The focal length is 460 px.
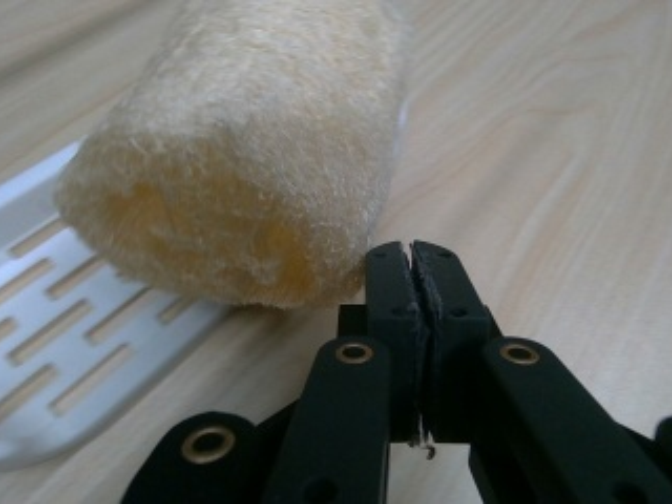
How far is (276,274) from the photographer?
0.099 metres

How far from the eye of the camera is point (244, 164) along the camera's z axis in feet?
0.262

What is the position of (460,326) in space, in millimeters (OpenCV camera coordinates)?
(21, 13, 75)

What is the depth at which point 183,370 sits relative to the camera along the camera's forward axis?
0.406 ft

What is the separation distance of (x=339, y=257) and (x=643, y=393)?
104 mm

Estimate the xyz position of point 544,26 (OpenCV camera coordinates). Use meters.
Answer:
(0.095, -0.103, 0.200)

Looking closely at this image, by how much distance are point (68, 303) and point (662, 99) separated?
0.765 ft

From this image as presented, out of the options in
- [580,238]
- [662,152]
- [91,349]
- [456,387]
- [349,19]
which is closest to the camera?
[456,387]

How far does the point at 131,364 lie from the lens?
4.77 inches

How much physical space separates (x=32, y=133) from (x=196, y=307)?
0.287 ft

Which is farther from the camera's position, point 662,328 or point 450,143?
point 450,143

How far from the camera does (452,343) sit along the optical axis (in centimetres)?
7.6

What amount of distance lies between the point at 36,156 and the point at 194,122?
0.104m

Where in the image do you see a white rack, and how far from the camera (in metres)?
(17, 347), 0.123 metres

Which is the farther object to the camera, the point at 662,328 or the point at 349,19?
the point at 662,328

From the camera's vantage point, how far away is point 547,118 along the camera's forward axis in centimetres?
17.3

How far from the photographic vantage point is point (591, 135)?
171 millimetres

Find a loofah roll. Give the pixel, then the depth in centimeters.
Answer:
[238,158], 7.9 centimeters

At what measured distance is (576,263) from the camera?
14.5 centimetres
